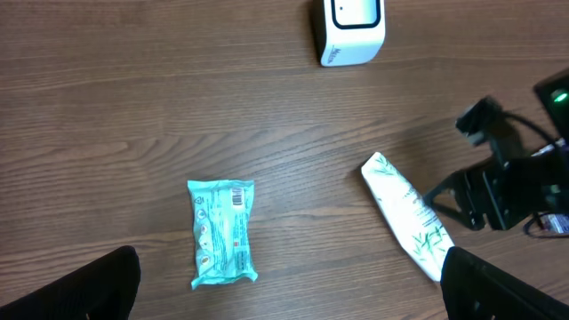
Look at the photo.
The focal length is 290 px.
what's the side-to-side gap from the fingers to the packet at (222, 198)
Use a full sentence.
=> Seen from the wrist camera, the packet at (222, 198) is offset from the fingertips by 81 mm left.
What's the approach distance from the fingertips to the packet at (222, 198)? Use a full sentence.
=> For the fingertips to be even with the packet at (222, 198), the arm must advance 237 mm.
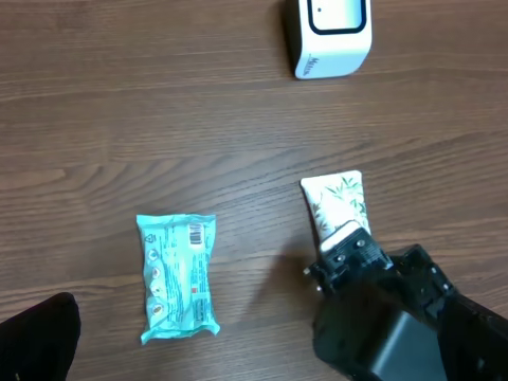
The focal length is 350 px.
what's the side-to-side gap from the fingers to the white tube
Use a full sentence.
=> Seen from the wrist camera, the white tube is offset from the fingertips by 96 mm right.
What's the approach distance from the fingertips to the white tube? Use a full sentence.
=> For the fingertips to be even with the white tube, the arm must advance 307 mm.
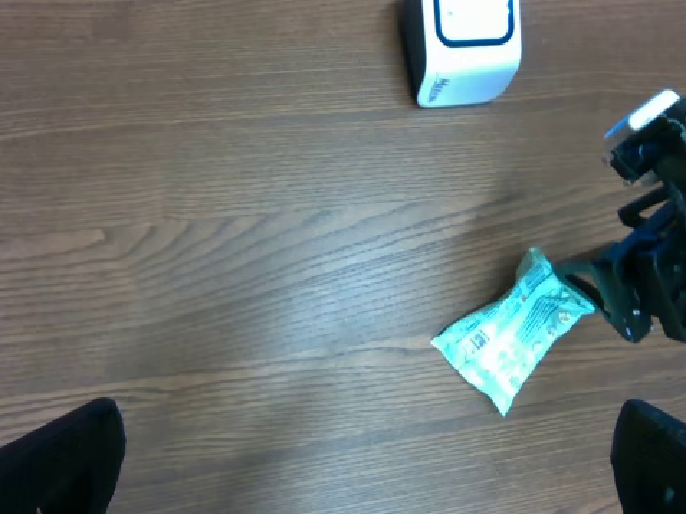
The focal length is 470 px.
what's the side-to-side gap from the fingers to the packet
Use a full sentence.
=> Seen from the wrist camera, the packet is offset from the fingertips by 115 mm right.
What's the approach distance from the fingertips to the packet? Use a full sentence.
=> For the fingertips to be even with the packet, the arm must advance 259 mm.
